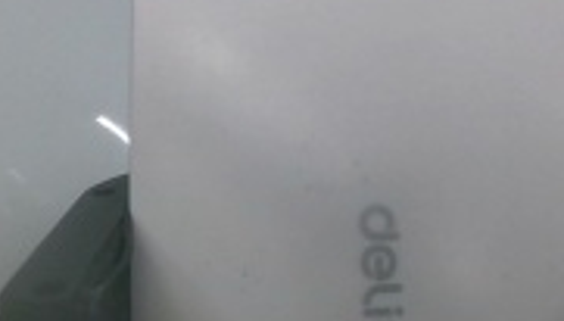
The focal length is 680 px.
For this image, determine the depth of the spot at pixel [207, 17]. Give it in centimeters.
Around 8.6 centimeters
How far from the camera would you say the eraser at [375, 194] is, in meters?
Around 0.082 meters
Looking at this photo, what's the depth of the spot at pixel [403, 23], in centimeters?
Around 8.4 centimeters
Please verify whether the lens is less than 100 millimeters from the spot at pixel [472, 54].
Yes
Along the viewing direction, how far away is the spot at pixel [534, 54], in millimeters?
Around 83 millimeters
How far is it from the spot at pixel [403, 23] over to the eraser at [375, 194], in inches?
Around 0.8 inches
